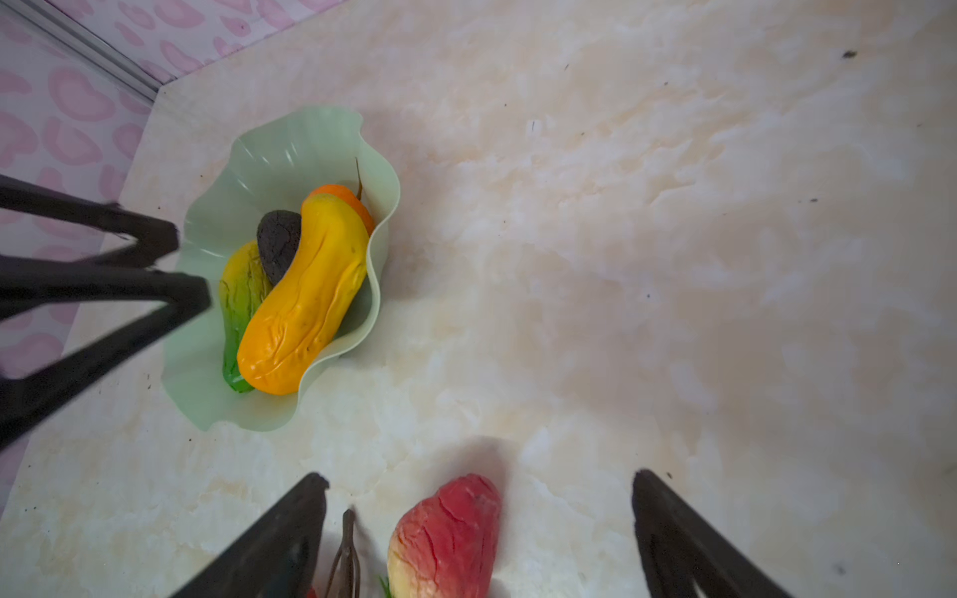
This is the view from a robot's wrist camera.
Someone who gets it right says the dark oval fruit seen at x=280, y=225 is on which side of the gripper in the camera view, right or left? Answer: left
If you stood behind the camera looking the way it points, which hand would be on the side of the dark oval fruit seen at x=280, y=225: right or left? Answer: left
